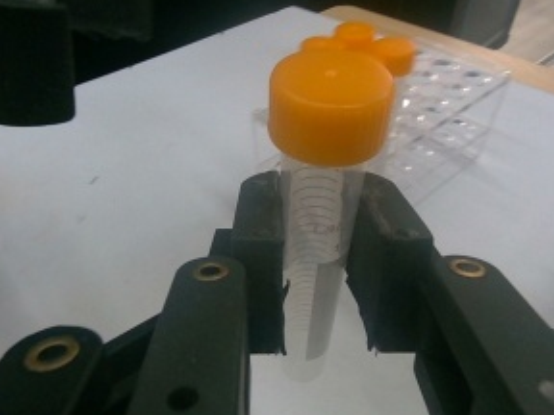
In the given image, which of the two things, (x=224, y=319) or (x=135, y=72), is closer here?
(x=224, y=319)

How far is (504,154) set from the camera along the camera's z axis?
1.065ft

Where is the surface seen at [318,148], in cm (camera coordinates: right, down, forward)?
(0.6, -0.9, 6.2)

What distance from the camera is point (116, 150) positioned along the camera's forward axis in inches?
13.58

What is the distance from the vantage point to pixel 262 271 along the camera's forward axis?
7.8cm

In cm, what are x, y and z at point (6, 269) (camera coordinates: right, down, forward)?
(-16.8, 3.9, 26.0)

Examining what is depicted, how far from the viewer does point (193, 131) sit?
362mm

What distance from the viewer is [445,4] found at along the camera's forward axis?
1359 millimetres

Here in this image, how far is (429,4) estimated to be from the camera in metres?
1.357

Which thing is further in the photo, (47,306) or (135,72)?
(135,72)

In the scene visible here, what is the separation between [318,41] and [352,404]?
175mm

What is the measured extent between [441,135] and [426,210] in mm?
55

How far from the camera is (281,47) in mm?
478

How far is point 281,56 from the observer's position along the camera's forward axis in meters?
0.460

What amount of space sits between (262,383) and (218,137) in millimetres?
214

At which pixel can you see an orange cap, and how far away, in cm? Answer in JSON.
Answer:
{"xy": [327, 108], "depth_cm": 5.7}

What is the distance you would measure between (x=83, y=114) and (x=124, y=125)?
4.7cm

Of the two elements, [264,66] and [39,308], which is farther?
[264,66]
